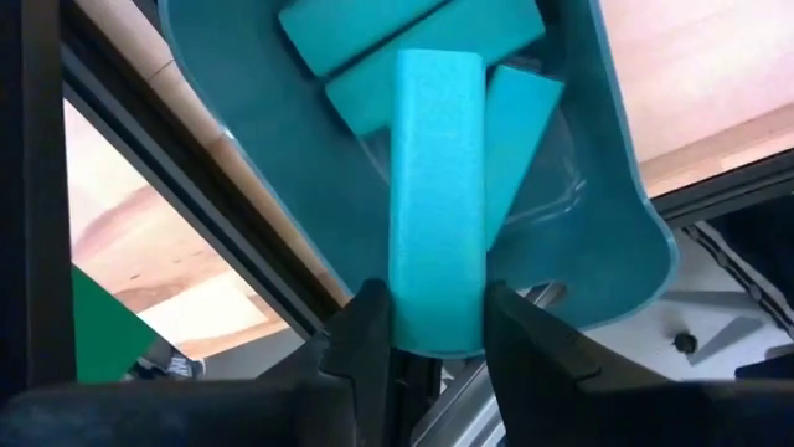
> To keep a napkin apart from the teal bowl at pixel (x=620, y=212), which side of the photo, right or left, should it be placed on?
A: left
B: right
A
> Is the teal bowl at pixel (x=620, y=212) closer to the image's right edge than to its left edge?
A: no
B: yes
B
